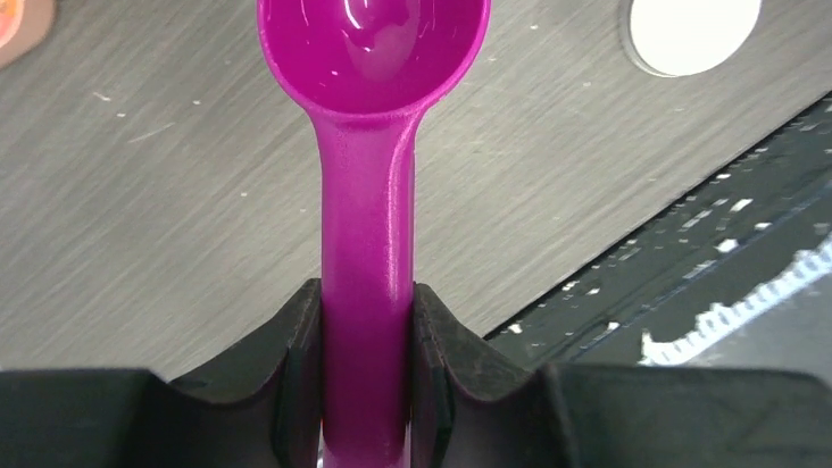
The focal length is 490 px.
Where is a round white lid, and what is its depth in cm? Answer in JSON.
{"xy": [692, 9], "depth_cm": 32.2}
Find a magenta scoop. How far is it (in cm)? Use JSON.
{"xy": [374, 22], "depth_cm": 13.4}
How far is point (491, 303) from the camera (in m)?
0.402
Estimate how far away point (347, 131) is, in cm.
11.5
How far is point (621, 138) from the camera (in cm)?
35.9
